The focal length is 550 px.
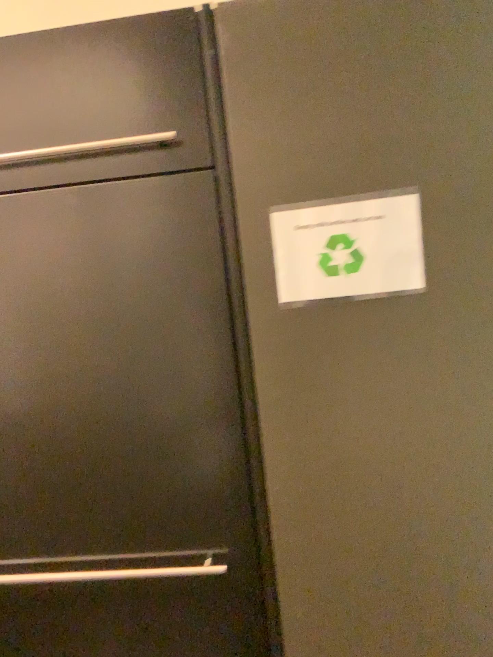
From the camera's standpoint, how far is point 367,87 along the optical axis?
30.4 inches

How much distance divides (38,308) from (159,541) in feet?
1.38

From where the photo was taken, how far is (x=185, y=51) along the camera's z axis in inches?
31.2

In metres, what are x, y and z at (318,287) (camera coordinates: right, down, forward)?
(0.11, -0.05, 0.81)

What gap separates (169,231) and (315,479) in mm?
446

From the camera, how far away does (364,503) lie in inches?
33.4

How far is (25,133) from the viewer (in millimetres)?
824

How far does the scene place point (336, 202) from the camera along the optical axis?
793 mm

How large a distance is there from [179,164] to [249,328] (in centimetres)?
27

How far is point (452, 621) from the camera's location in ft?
2.83

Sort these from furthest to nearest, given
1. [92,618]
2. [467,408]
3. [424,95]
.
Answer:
[92,618], [467,408], [424,95]

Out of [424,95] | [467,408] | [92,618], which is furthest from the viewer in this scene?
[92,618]

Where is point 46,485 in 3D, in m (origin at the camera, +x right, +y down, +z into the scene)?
(-0.33, 0.27, 0.89)

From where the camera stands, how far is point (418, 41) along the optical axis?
29.8 inches

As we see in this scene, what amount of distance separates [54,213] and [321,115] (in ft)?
1.39

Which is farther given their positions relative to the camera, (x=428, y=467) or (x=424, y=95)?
(x=428, y=467)

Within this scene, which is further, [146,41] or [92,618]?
[92,618]

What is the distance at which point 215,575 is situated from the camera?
887 millimetres

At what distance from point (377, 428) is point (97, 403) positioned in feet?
1.44

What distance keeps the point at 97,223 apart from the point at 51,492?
0.45 m

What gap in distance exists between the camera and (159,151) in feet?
2.67

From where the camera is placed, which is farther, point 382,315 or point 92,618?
point 92,618

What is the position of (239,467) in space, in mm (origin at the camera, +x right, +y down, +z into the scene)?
(-10, 231, 865)
